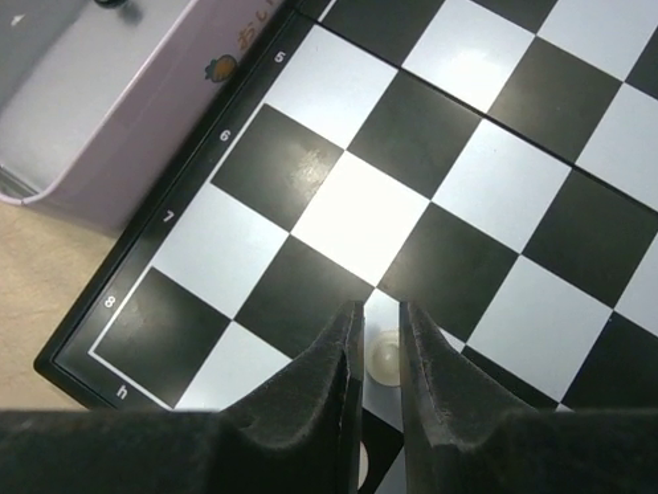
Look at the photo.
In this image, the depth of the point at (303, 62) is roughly 190 mm.
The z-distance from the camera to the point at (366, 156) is 181 mm.
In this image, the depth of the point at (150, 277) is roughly 184 mm.
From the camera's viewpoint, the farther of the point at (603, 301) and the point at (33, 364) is the point at (33, 364).
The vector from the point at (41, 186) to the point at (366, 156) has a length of 116 mm.
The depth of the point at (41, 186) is 212 mm.
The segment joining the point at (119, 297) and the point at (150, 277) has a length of 11 mm.
